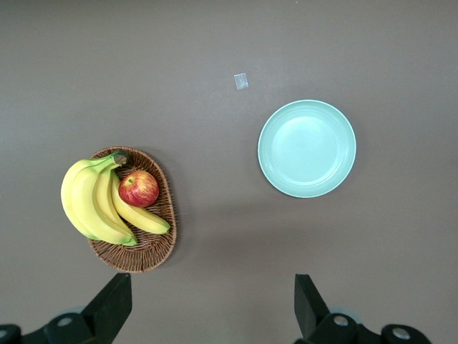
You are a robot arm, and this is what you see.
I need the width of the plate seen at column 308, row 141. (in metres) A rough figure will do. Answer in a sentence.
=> The real-world width of the plate seen at column 308, row 141 is close to 0.20 metres.
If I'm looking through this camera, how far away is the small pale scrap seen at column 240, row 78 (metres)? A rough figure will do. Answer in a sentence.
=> Seen from the camera, the small pale scrap seen at column 240, row 78 lies at a depth of 0.57 metres.
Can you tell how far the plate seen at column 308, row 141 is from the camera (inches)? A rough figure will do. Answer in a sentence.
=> The range from the camera to the plate seen at column 308, row 141 is 23 inches.
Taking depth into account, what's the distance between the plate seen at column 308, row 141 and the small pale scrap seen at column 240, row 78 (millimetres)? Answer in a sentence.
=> The straight-line distance between the plate seen at column 308, row 141 and the small pale scrap seen at column 240, row 78 is 190 millimetres.
